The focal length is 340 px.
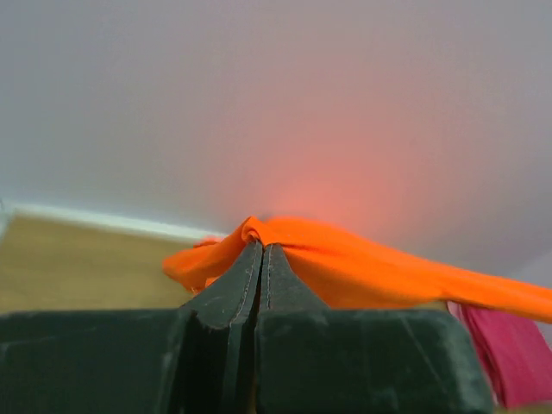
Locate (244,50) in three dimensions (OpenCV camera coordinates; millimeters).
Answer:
(-43, -205, 426)

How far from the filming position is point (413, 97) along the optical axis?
48.9 centimetres

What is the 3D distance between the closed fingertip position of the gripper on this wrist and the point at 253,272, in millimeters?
45

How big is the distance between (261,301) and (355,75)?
44.3 cm

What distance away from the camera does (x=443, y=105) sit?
50.2cm

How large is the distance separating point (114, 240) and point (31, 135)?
20.1cm

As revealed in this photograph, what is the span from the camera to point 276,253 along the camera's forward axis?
12.6 cm

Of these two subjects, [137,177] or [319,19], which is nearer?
[319,19]

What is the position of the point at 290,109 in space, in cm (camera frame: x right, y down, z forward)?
(1.7, -15.0, 49.5)

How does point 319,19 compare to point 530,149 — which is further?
point 530,149

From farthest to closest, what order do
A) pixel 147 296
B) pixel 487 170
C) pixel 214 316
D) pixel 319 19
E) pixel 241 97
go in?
pixel 487 170 > pixel 147 296 > pixel 241 97 > pixel 319 19 > pixel 214 316

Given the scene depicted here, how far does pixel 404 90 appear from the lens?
0.479 meters

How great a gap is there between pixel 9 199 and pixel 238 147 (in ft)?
1.318

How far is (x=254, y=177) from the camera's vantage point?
0.591 m

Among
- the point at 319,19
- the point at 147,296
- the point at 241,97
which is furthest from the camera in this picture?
the point at 147,296

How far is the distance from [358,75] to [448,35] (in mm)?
118

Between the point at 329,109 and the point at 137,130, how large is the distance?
0.947ft

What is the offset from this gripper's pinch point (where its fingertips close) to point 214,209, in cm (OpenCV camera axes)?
(-11.7, -2.1, 49.6)

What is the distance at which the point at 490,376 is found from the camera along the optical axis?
65.1 centimetres

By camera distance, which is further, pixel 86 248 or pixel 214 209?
pixel 214 209

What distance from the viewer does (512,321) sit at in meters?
0.744

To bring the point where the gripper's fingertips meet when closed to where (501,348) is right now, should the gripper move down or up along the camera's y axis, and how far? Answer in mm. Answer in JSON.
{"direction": "down", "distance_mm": 259}

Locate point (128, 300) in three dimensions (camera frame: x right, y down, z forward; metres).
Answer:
(-0.235, 0.139, 0.527)

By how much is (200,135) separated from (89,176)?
0.700ft

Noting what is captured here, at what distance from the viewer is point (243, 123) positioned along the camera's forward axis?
50.9cm

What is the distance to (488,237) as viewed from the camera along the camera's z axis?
0.770 meters

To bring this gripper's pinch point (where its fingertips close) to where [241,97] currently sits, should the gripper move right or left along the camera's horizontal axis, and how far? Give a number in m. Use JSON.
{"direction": "left", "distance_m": 0.047}
